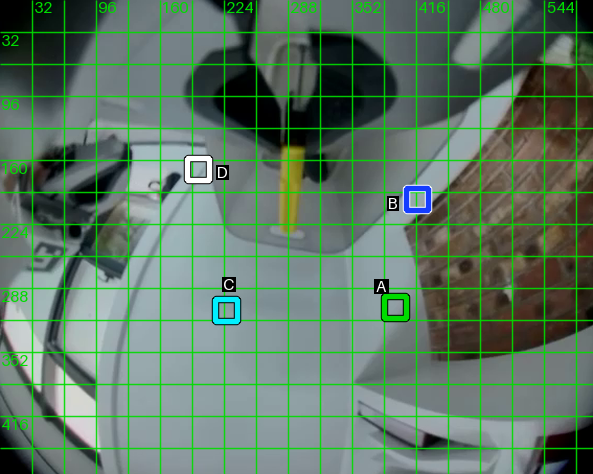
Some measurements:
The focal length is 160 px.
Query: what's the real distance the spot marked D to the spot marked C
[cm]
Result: 88.2 centimeters
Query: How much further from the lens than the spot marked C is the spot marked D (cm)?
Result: 33.9 centimeters
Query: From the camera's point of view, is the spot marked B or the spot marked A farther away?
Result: the spot marked B
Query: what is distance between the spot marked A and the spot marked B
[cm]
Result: 32.0 centimeters
